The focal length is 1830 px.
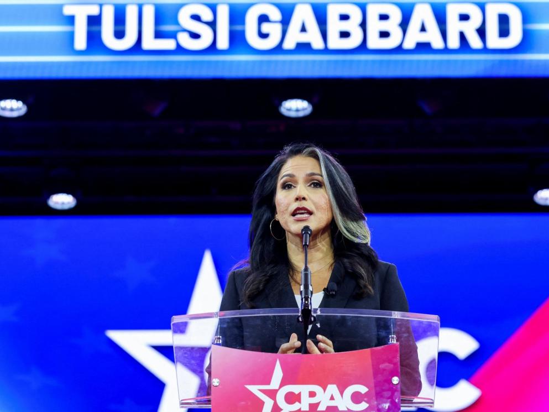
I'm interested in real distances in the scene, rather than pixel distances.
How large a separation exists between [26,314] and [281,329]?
22.4ft

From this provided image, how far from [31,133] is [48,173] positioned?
0.42m

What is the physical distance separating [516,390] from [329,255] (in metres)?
5.10

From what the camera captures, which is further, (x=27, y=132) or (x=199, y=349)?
(x=27, y=132)

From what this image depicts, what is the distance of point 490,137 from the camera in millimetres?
10092

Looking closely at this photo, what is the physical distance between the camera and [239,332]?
11.9 ft

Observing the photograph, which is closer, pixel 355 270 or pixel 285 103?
pixel 355 270

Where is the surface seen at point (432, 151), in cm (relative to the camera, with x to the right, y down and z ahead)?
(87, -30, 1006)

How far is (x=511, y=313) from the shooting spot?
1007cm

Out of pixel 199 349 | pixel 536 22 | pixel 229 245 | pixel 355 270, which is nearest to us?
pixel 199 349

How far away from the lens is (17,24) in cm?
876

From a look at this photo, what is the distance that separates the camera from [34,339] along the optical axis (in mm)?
10160

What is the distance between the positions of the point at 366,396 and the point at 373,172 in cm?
712

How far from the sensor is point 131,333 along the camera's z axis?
10.0 metres

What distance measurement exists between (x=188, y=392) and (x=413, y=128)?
633cm

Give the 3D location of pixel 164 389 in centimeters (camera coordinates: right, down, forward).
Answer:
(-59, 98, 981)

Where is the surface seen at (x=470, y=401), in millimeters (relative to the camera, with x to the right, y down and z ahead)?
(1019, 1016, 9538)

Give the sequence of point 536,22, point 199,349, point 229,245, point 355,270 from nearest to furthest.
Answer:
point 199,349, point 355,270, point 536,22, point 229,245

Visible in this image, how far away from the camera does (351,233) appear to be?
4.67 m

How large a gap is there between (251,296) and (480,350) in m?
5.48

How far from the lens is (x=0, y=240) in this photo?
10.6m

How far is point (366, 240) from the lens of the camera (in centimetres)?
475
